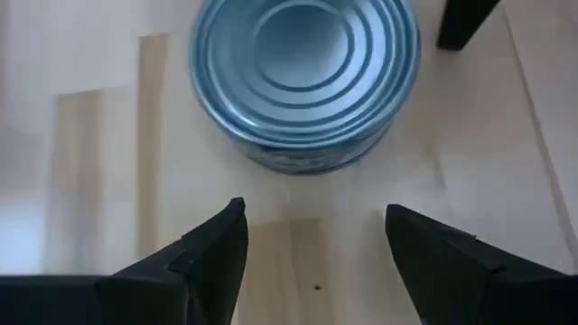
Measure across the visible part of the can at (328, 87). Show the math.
Real size ~ 7.1 cm
Opposite edges: (193, 87), (412, 87)
Size in pixels = 412 - 193 = 219 px
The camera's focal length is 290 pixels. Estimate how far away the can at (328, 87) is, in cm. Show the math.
Distance = focal length * real size / size in pixels = 290 * 7.1 / 219 = 9.4 cm
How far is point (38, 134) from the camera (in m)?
0.14
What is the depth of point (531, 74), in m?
0.13
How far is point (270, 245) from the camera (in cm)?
12.0
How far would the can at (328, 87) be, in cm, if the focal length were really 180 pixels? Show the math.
Distance = focal length * real size / size in pixels = 180 * 7.1 / 219 = 5.8 cm
